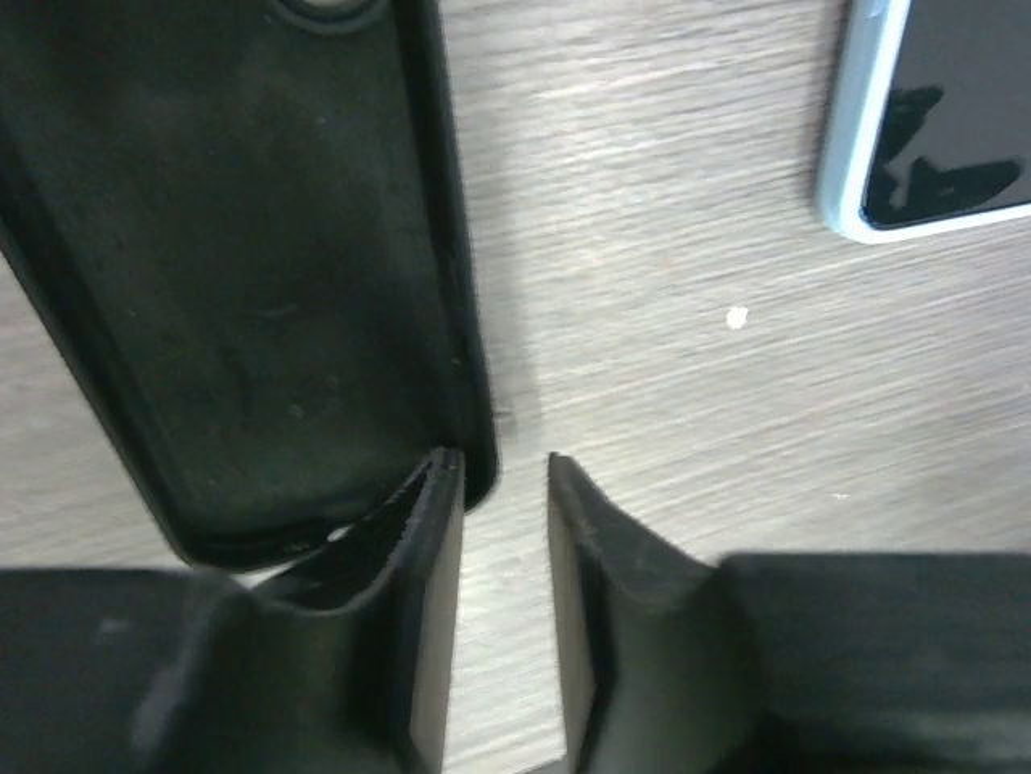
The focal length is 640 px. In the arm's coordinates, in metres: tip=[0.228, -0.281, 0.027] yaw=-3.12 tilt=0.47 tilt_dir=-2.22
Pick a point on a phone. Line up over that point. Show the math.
Phone: pixel (928, 128)
Going straight down, the gripper lands at: (490, 444)
Gap right in the picture ≈ 0.098 m
Gap up in the picture ≈ 0.072 m
Picture right, in the arm's axes = (cos(yaw), sin(yaw)) = (cos(-3.12), sin(-3.12)) = (-1.000, -0.022)
Picture up, in the arm's axes = (-sin(yaw), cos(yaw)) = (0.022, -1.000)
Move = gap right × picture right + gap up × picture up = 0.098 × (-1.000, -0.022) + 0.072 × (0.022, -1.000) = (-0.096, -0.074) m
Goal = tip + move = (0.228, -0.281) + (-0.096, -0.074) = (0.132, -0.355) m
Length of the move = √((-0.096)² + (-0.074)²) = 0.121 m
Lined up to begin with (within 0.02 m)? 0.121 ≥ 0.02, so no
